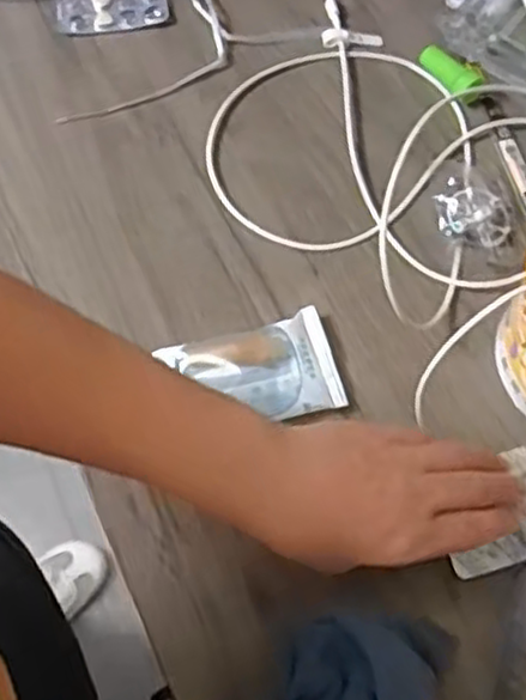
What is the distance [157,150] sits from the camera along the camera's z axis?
59.5 cm

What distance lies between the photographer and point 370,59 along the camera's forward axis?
632 mm

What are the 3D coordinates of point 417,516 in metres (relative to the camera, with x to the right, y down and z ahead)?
(0.077, 0.080, 0.437)

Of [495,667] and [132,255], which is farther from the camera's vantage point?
[132,255]

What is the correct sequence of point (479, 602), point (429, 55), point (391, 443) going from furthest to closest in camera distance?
1. point (429, 55)
2. point (479, 602)
3. point (391, 443)

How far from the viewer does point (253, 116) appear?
2.004 feet

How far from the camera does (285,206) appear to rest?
0.579m

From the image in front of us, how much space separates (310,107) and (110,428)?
1.087ft

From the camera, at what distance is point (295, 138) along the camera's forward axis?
60.1 centimetres

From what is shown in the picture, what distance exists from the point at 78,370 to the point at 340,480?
0.471ft

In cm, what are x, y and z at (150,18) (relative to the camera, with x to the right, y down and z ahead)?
(-9.4, -27.6, 63.7)

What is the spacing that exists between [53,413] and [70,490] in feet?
3.183

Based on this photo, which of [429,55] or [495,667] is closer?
[495,667]

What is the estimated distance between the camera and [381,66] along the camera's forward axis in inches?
24.81

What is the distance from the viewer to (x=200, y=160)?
59.1 centimetres

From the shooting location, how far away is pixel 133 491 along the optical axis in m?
0.508

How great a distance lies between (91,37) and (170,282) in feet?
0.767

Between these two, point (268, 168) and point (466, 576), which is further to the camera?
point (268, 168)

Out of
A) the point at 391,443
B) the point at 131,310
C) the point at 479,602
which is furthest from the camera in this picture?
the point at 131,310

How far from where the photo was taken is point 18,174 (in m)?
0.588

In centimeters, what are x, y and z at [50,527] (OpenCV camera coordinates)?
(-32.7, 26.1, 130.8)

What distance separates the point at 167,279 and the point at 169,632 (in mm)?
214

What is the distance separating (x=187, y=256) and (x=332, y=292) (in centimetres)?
10.3
